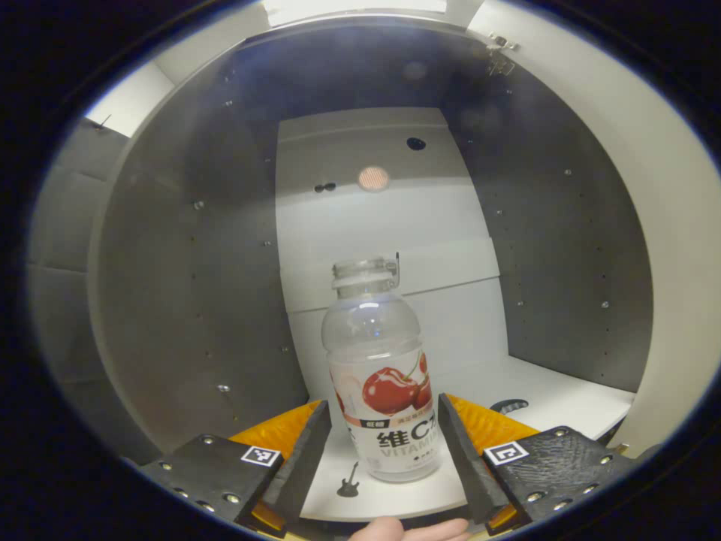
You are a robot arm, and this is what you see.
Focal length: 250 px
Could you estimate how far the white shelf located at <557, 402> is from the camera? Close to 16.5 cm.
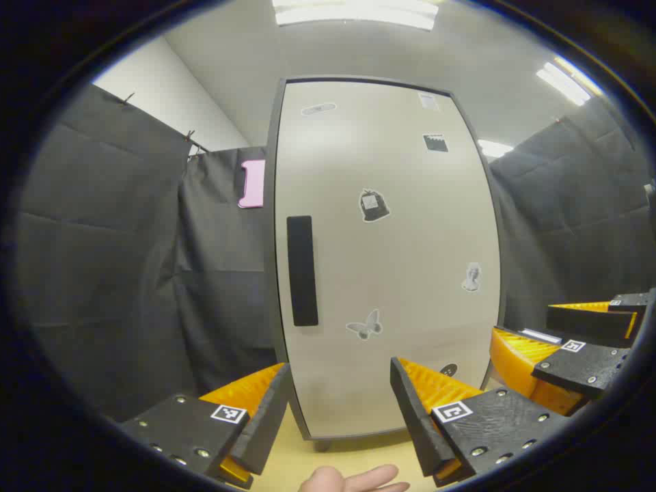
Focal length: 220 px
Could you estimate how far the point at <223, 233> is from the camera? Close to 76.7 cm.
